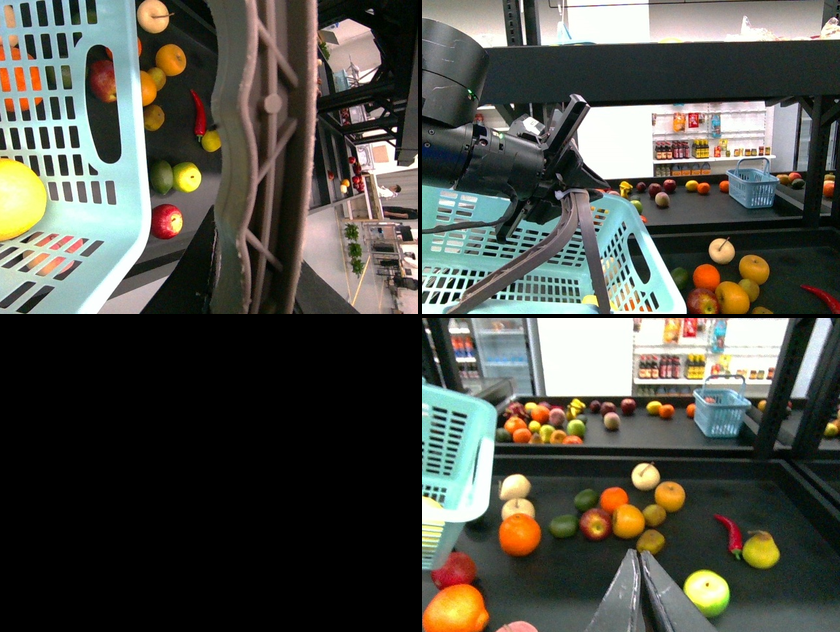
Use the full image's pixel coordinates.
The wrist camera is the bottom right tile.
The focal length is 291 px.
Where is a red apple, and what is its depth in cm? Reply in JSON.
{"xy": [594, 523], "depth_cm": 72.5}
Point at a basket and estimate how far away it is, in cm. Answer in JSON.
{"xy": [452, 449], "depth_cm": 56.8}
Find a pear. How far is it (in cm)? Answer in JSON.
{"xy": [760, 550], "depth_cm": 65.2}
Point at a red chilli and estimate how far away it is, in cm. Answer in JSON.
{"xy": [732, 531], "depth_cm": 75.5}
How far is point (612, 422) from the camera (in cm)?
151.1
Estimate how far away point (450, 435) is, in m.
0.557
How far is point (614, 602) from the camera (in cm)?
7.3
